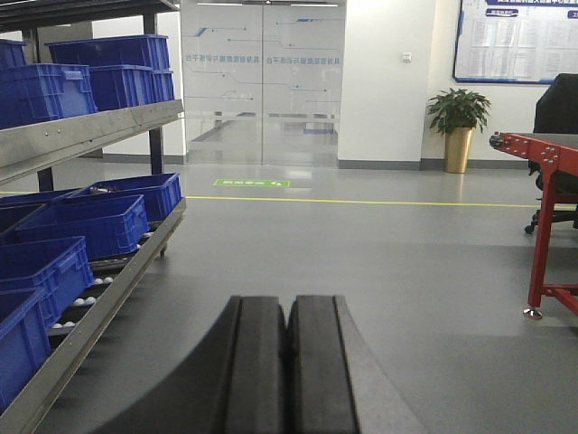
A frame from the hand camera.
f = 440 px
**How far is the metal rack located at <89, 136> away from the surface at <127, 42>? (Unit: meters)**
0.85 meters

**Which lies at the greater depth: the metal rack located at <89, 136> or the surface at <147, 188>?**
the surface at <147, 188>

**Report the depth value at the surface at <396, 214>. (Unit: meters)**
3.40 meters

